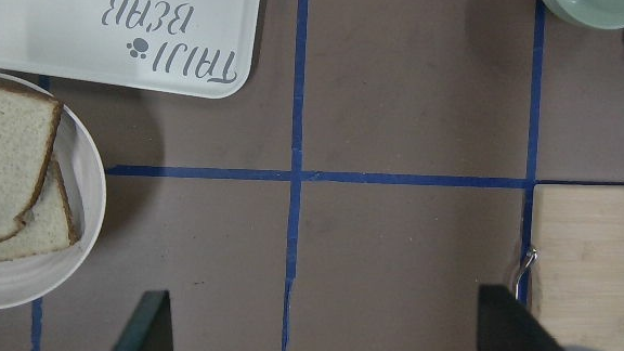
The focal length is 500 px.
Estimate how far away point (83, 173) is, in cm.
46.3
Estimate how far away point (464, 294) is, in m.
0.501
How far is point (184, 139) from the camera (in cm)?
48.2
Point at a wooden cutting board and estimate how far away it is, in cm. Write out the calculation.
Position in the image: (579, 290)
Edges: (579, 186), (579, 345)
Span in the image = 345 − 186 = 159 px
Real span ≈ 15.6 cm
Depth = focal length × real span / span in the image = 500 × 15.6 / 159 = 49.1 cm
